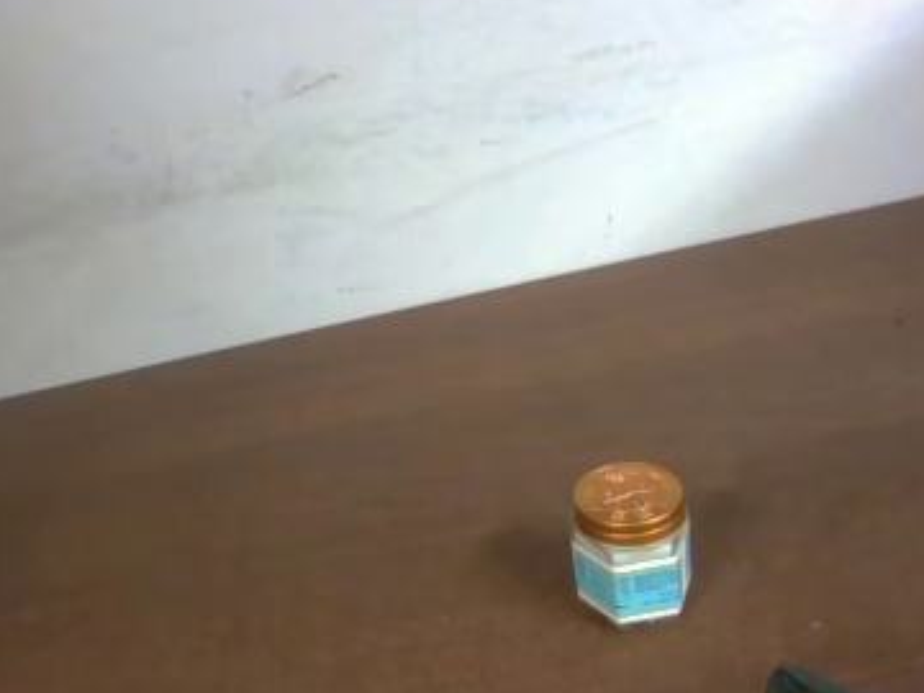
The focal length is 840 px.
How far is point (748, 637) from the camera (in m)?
0.302
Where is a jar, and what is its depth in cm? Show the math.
Position in the image: (632, 571)
Opposite edges: (631, 463), (631, 624)
Apparent size = 624 - 463 = 161 px
Actual size ≈ 6.1 cm
Distance from the camera = focal length · actual size / apparent size = 840 · 6.1 / 161 = 31.8 cm
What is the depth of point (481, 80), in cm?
54.4
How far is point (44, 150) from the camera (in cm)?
56.8
